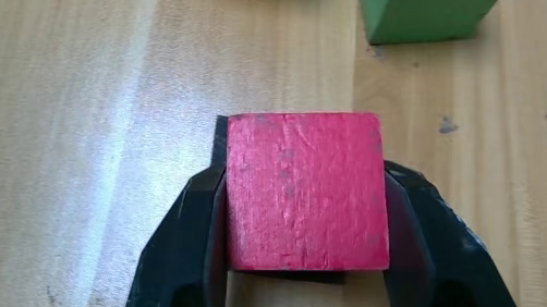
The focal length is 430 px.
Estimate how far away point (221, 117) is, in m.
0.16
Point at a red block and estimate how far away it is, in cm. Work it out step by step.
Position in the image: (306, 177)
Opposite edges: (228, 192), (384, 192)
Size in pixels = 384 - 228 = 156 px
Actual size ~ 4.1 cm
Depth = focal length * actual size / size in pixels = 430 * 4.1 / 156 = 11.3 cm
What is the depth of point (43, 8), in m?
0.17
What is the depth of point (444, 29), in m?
0.16
